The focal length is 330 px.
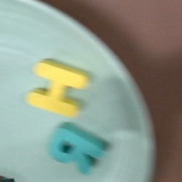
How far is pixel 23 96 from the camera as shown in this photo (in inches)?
8.62

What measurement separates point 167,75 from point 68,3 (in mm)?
74

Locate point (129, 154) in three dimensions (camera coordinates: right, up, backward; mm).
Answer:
(25, -41, -214)

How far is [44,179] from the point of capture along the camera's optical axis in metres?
0.244

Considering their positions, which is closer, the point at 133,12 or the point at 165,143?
the point at 133,12

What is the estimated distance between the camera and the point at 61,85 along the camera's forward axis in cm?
20.3

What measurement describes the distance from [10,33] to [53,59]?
0.029 m

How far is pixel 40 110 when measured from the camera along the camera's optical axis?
22.1 cm

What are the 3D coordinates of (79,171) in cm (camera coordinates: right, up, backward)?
(-0.7, -5.4, -22.9)

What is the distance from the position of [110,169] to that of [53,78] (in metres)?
0.075

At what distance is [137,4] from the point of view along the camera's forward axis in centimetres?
18.8

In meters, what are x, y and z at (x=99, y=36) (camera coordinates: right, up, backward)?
(0.005, 0.033, -0.199)

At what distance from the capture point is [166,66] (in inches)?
7.87

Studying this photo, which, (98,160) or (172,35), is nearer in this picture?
(172,35)

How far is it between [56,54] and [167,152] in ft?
0.328

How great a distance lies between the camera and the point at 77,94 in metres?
0.211

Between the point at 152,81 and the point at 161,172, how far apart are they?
0.070 metres

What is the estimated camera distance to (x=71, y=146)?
0.226 m

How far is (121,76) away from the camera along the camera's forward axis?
176 millimetres

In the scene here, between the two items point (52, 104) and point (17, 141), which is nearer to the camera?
point (52, 104)

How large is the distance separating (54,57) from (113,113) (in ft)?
0.166
